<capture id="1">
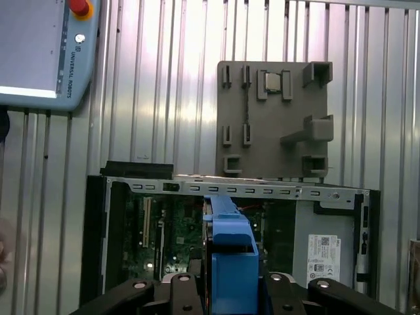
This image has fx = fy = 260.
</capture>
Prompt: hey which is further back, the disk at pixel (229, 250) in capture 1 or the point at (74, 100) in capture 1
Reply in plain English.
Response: That would be the point at (74, 100) in capture 1.

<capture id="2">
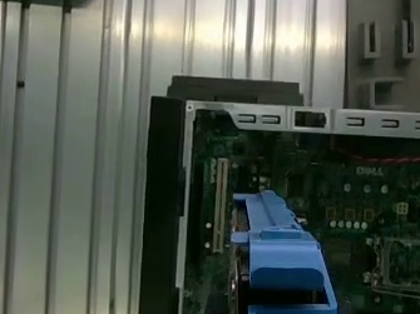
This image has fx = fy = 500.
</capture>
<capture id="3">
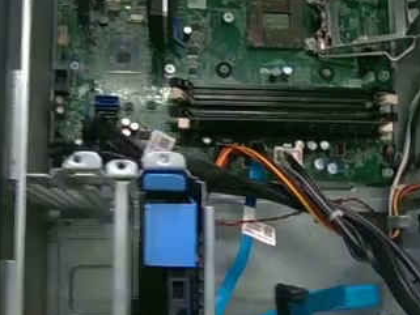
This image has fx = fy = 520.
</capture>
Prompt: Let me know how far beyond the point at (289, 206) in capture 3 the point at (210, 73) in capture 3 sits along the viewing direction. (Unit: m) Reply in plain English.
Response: 0.06 meters more distance.

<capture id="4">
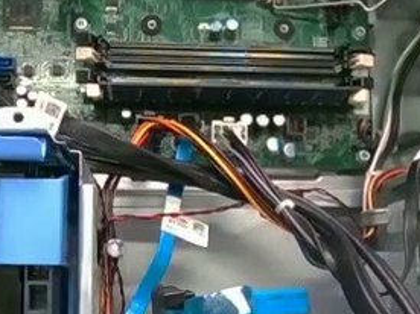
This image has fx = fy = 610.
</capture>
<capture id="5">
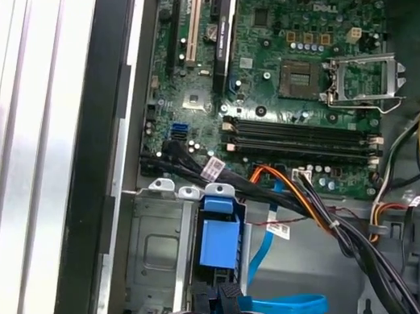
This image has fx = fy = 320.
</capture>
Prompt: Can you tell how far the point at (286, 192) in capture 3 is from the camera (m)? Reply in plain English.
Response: Maybe 0.32 meters.

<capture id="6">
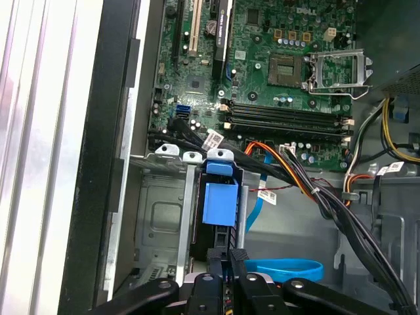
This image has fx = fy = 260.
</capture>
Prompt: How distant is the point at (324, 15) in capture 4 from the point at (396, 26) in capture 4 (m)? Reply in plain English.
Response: I'd say 0.05 meters.

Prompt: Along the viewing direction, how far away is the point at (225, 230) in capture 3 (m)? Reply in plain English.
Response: Somewhere near 0.37 meters.

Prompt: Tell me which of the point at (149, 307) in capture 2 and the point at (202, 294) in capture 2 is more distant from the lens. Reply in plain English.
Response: The point at (202, 294) in capture 2 is further.

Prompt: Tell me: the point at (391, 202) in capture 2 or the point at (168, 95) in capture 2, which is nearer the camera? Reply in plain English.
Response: Closer: the point at (168, 95) in capture 2

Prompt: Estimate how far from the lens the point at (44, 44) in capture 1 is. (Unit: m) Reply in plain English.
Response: Depth: 0.45 meters.

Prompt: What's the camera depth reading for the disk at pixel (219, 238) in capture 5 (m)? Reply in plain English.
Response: About 0.18 meters.

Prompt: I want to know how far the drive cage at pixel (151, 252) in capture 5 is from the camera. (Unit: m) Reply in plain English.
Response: Depth: 0.33 meters.

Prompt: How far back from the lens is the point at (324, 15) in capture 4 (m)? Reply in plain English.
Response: I'd estimate 0.36 meters.

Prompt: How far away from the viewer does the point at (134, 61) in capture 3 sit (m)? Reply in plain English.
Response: Looks like 0.38 meters.

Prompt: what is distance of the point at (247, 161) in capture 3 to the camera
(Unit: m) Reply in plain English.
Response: The point at (247, 161) in capture 3 sits about 0.34 meters away.

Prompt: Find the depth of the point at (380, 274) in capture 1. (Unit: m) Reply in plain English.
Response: Around 0.50 meters.

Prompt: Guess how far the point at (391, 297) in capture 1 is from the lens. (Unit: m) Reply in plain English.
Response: Around 0.50 meters.

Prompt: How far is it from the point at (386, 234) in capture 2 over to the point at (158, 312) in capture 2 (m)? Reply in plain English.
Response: My estimate is 0.25 meters.

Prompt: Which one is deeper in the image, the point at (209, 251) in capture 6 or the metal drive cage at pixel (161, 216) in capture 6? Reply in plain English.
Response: The metal drive cage at pixel (161, 216) in capture 6 is the more distant one.

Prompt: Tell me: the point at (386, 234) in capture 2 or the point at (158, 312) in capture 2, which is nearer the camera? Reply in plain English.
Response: The point at (158, 312) in capture 2, it seems.

